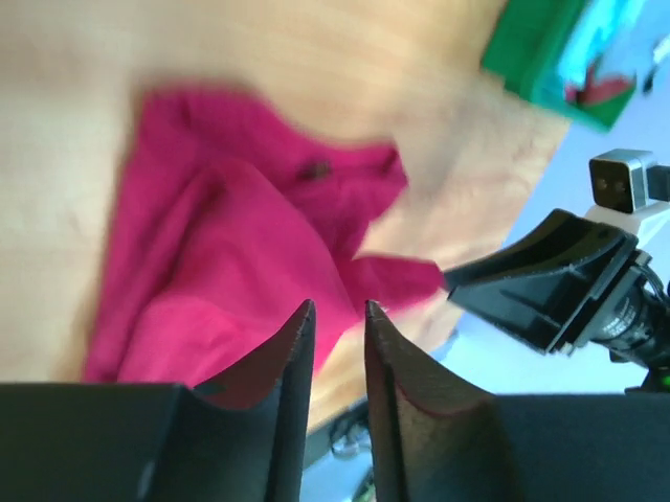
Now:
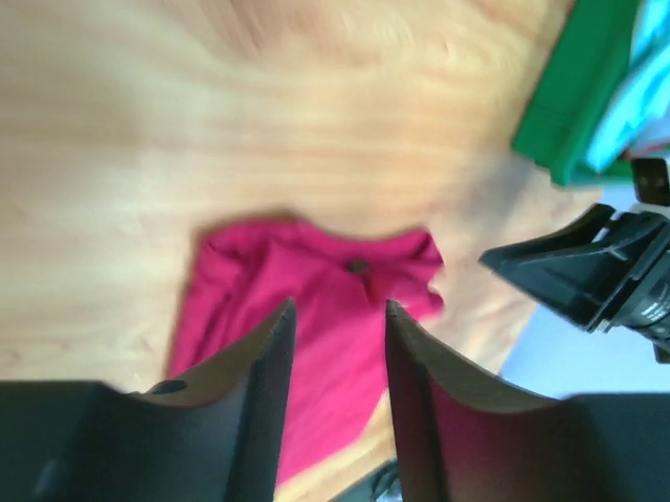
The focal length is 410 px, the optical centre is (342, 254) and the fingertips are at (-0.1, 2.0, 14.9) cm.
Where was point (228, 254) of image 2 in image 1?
[179, 124]
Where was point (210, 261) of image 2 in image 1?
[158, 131]
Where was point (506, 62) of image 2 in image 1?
out of view
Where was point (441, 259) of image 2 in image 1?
[406, 178]
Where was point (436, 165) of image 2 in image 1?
[405, 68]
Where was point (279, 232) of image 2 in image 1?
[239, 112]
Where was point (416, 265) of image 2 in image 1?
[381, 179]
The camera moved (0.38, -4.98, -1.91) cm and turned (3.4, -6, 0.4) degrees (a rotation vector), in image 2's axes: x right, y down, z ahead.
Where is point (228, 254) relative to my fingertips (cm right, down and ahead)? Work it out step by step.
In image 1: (179, 124)
Lens distortion: small
Without the rotation = (179, 124) rotated by (-3.4, 6, -0.4) degrees = (228, 155)
Parallax in y = 155 - 254 = -99 px
Pixels from centre = 155 - 254 = -99 px
Depth = (focal length × move down - pixels from centre × move ahead) / parallax = (410 × (-4.98) - (-99) × (-1.91)) / (-99) = (-2041.8 - 189.09) / (-99) = -2230.89 / (-99) = 22.5 cm
Right of the camera = (x - centre x) × depth / focal length = (228 - 342) × 22.5 / 410 = -6.3 cm
Down from the camera = (y - centre y) × depth / focal length = (254 - 254) × 22.5 / 410 = 0.0 cm
Offset = (right, down, depth) - fingertips = (-6.3, 0.0, 22.5) - (-0.1, 2.0, 14.9) = (-6.2, -2.0, 7.6) cm
Between the fingers? no
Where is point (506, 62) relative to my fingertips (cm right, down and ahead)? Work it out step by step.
In image 1: out of view, so can't triangulate
Depth ≈ 30.8 cm
Right of the camera ≈ 12.5 cm
Down from the camera ≈ -14.6 cm
Offset = (right, down, depth) - fingertips = (12.5, -14.6, 30.8) - (-0.1, 2.0, 14.9) = (12.6, -16.6, 15.9) cm
Between the fingers? no
